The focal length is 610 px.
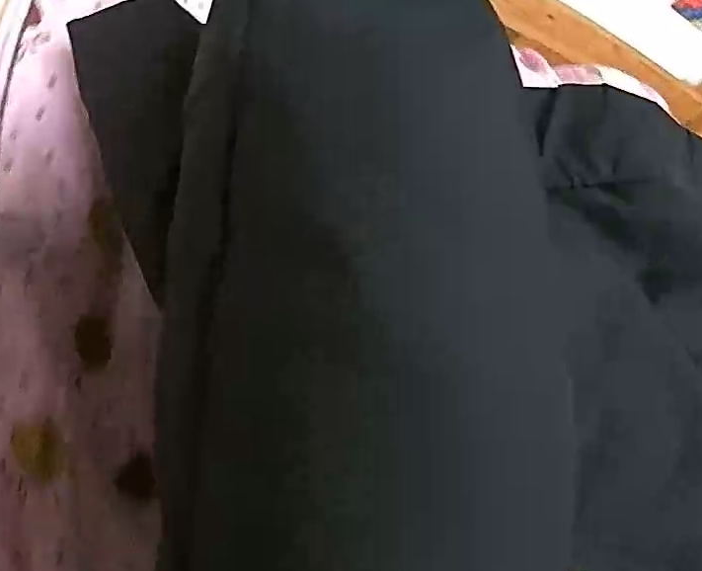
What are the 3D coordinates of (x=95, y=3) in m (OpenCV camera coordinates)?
(-0.105, -0.116, 0.215)

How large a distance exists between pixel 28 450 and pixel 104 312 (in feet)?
0.17

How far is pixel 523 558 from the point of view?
0.209 ft

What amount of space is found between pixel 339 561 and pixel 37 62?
0.21 m

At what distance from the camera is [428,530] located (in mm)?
62

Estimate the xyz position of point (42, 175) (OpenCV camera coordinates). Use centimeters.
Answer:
(-10.6, -3.9, 18.9)

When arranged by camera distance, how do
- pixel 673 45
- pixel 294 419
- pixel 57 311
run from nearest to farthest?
pixel 294 419
pixel 57 311
pixel 673 45

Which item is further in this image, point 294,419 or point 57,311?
point 57,311

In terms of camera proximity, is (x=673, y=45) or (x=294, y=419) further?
(x=673, y=45)

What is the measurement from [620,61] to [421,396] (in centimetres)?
71.1

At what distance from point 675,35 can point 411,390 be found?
0.83 m

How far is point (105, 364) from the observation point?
0.19 meters

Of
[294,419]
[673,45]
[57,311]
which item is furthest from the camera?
[673,45]

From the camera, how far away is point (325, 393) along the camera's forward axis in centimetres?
6.9

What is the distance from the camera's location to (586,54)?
63.3 cm

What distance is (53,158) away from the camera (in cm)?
19.3

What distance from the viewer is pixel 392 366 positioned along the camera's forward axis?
69 mm

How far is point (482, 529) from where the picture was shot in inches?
2.50

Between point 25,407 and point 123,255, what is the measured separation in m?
0.06

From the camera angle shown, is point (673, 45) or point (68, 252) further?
point (673, 45)

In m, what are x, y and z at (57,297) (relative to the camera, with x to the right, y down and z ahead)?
(-0.096, 0.003, 0.183)

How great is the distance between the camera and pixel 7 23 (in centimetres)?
18.0

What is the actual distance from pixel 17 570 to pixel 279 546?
0.14 meters
